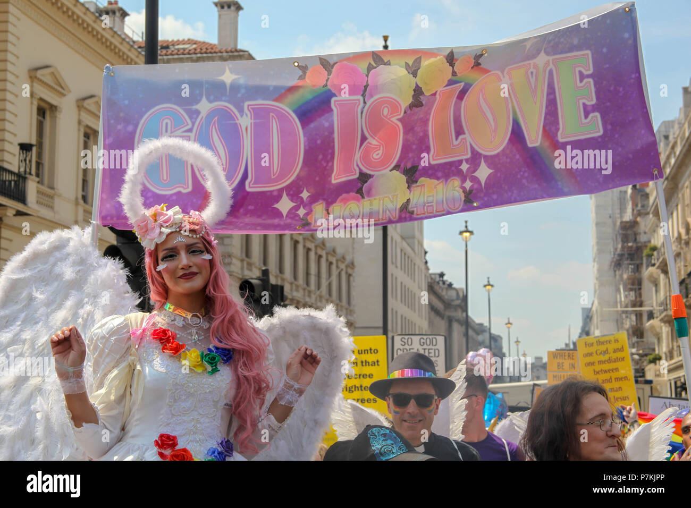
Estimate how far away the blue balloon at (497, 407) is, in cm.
835.2
